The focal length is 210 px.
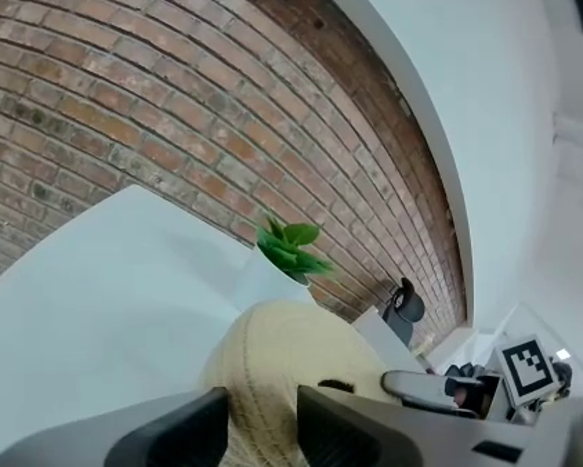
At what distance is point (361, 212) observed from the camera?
0.77 m

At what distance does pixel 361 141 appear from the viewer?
66.4cm

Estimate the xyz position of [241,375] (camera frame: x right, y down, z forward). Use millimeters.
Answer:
(-22, 66, 81)

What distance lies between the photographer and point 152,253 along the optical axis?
276 mm

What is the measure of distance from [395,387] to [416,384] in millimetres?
22

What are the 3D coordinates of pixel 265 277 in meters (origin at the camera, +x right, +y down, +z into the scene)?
(-0.035, 0.059, 0.281)

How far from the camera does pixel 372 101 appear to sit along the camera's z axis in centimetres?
62.2

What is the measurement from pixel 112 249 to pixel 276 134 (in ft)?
1.59

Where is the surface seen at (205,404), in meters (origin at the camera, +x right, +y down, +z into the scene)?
(-0.032, 0.065, 0.058)

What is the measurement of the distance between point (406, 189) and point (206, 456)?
950 millimetres

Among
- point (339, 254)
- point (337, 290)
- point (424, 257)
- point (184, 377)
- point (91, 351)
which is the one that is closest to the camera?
point (91, 351)

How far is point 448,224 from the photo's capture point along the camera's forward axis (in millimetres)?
1028

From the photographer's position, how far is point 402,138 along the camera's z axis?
0.71m

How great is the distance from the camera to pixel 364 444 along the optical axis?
0.04 m

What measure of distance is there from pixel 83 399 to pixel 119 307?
103 millimetres

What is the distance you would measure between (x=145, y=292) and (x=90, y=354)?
107 millimetres

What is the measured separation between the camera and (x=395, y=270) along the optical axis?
1007mm

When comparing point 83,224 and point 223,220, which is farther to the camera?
point 223,220

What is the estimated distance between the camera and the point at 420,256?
1.04m

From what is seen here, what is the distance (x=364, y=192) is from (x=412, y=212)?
303mm

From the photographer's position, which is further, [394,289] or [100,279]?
[394,289]

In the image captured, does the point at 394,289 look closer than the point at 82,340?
No

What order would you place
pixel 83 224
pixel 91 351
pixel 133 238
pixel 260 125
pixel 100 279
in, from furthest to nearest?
pixel 260 125, pixel 133 238, pixel 83 224, pixel 100 279, pixel 91 351
